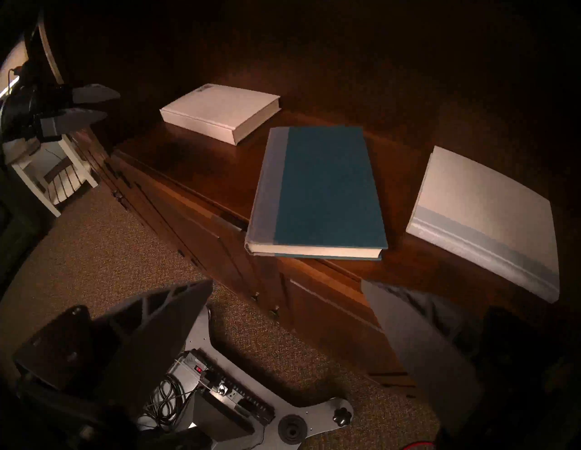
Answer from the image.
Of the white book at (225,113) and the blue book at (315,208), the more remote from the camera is the white book.
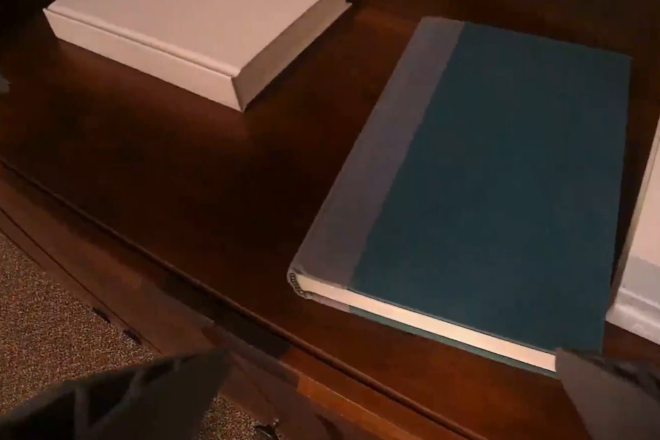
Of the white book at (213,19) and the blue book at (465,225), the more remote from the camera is the white book.
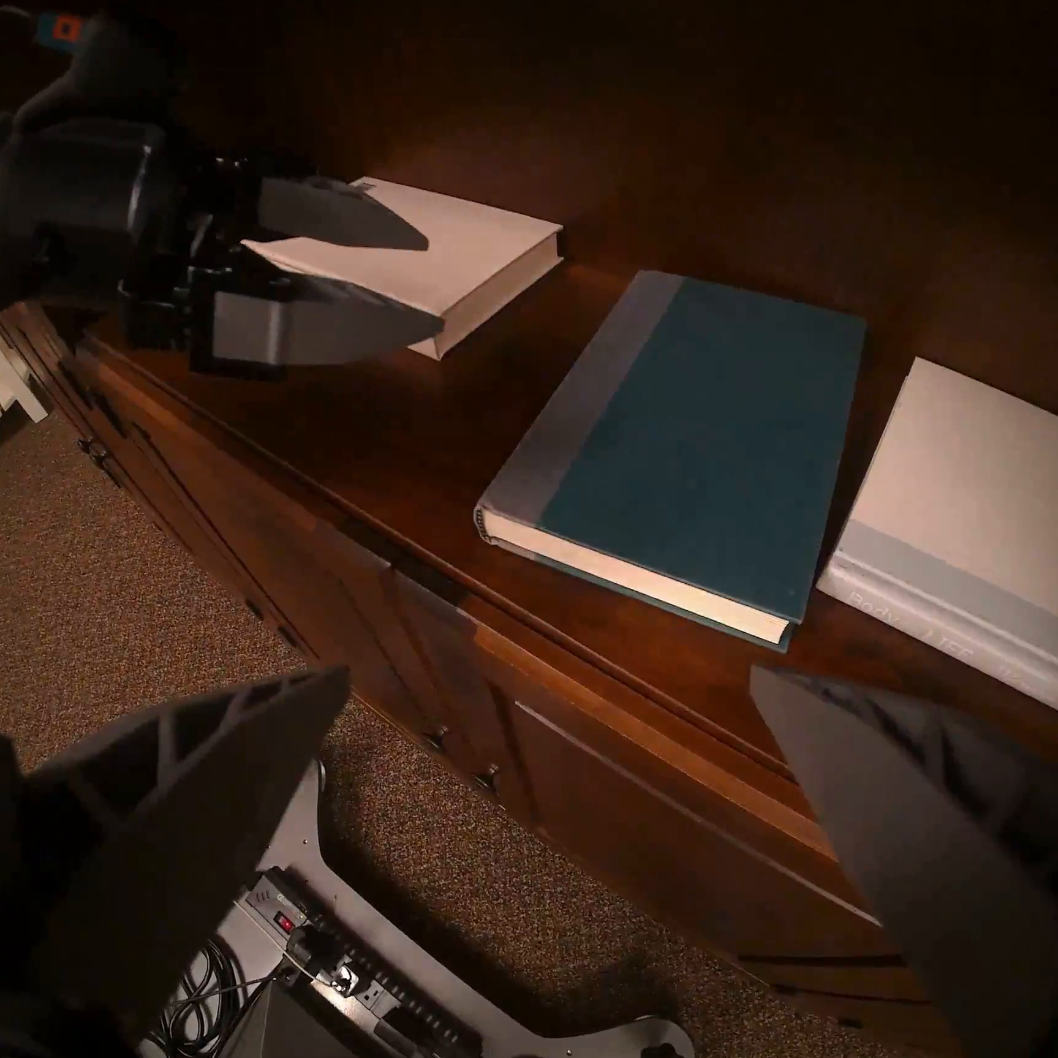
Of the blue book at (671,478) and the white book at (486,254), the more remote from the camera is the white book.
